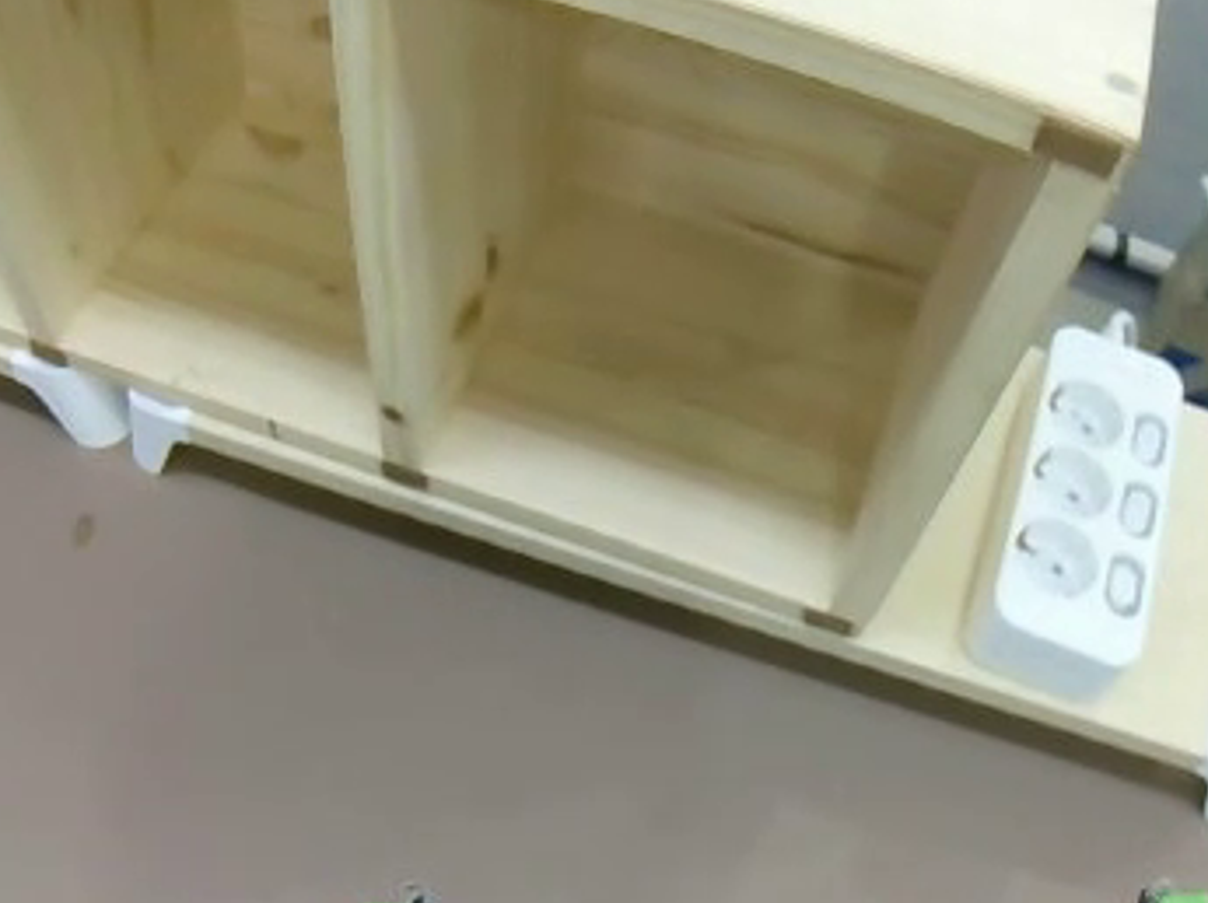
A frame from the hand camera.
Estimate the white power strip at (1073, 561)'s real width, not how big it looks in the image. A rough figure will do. 7 centimetres
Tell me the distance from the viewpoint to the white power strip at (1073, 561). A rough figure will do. 53 centimetres
